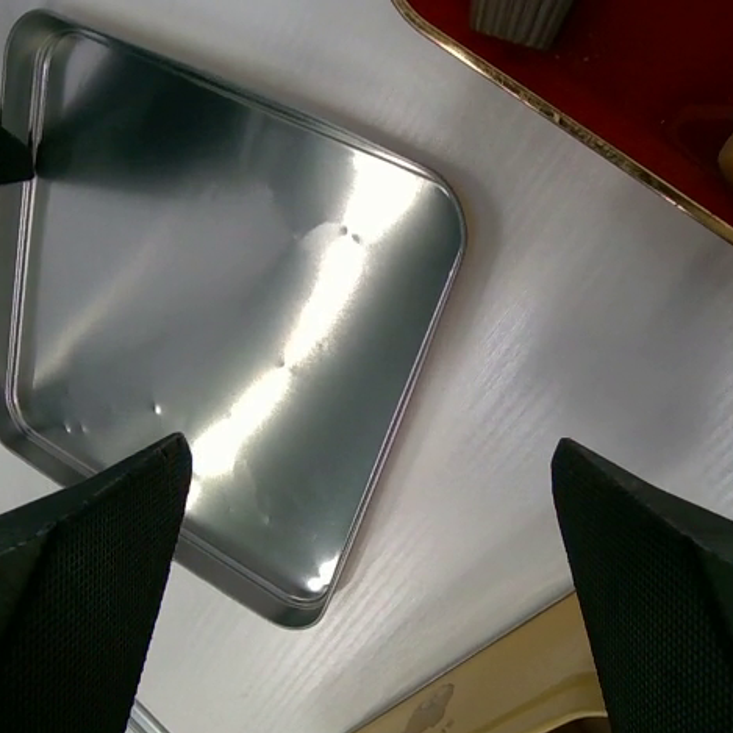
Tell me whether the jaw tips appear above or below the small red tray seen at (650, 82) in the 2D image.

Below

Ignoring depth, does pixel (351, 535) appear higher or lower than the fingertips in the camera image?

Lower

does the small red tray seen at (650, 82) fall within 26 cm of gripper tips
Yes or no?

Yes

